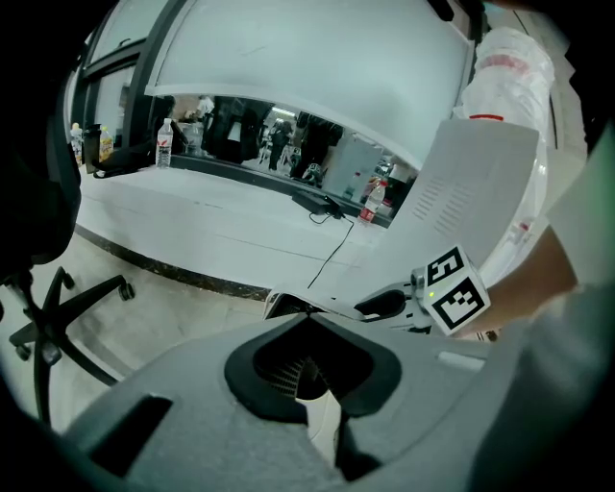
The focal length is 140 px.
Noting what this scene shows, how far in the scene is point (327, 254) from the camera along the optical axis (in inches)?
18.59

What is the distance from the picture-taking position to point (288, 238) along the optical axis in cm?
42.8

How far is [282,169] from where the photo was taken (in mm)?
738

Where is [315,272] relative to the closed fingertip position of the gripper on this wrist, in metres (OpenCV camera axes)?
(0.021, 0.052, 0.397)

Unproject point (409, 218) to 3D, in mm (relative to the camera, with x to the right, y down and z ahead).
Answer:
(278, -66, 344)

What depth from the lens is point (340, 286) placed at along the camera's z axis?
0.55m

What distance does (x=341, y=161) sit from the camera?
0.74 meters

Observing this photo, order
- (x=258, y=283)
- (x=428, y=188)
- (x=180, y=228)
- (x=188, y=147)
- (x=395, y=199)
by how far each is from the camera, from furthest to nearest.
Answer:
(x=395, y=199) → (x=188, y=147) → (x=258, y=283) → (x=180, y=228) → (x=428, y=188)

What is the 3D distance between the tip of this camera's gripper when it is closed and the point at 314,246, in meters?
0.34

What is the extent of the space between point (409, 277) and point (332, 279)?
280 millimetres

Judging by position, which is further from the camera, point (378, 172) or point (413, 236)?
point (378, 172)

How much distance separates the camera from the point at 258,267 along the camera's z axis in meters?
0.47

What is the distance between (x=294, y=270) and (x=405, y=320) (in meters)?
0.37

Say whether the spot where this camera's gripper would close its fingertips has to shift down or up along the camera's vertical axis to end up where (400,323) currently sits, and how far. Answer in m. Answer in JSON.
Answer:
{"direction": "down", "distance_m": 0.061}

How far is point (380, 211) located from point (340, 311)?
2.754ft

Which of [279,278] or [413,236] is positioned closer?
[413,236]

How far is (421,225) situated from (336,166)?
0.60 meters

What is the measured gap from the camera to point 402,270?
1.094ft

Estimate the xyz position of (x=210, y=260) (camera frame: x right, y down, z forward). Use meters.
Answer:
(-0.327, 0.061, 0.438)

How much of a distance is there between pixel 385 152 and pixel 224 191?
30.42 inches

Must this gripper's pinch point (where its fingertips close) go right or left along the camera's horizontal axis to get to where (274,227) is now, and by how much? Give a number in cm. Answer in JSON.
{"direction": "left", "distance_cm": 10.2}

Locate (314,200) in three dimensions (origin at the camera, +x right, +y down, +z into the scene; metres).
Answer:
(0.026, -0.153, 0.509)

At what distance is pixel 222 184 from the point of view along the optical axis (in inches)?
19.38

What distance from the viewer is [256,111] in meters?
0.55

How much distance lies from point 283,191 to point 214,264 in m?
0.41

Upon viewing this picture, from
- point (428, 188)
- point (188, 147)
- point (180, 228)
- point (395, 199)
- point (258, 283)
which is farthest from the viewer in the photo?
point (395, 199)

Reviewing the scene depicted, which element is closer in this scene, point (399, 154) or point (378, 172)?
point (399, 154)
